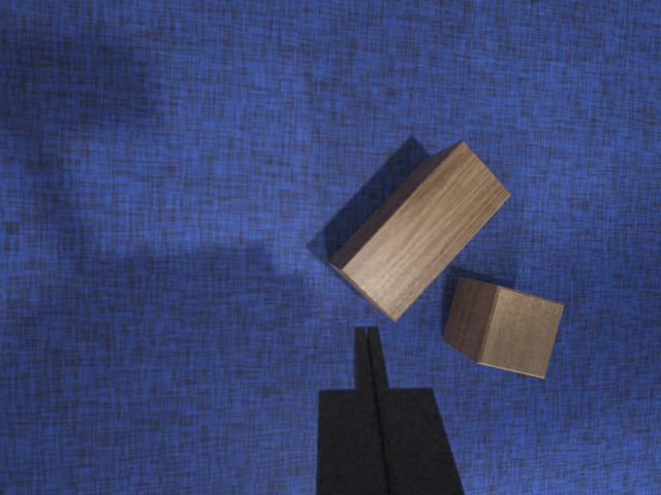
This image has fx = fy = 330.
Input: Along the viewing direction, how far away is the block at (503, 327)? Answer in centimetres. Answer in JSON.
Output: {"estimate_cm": 19.0}
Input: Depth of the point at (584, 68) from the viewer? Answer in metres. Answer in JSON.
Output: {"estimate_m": 0.239}
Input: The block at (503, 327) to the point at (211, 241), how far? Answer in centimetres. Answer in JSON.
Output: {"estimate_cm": 18.3}
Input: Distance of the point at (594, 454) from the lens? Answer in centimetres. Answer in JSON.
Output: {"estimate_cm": 25.5}
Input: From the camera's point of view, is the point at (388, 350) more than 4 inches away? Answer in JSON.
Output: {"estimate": true}
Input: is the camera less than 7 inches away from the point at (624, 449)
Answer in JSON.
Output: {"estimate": false}
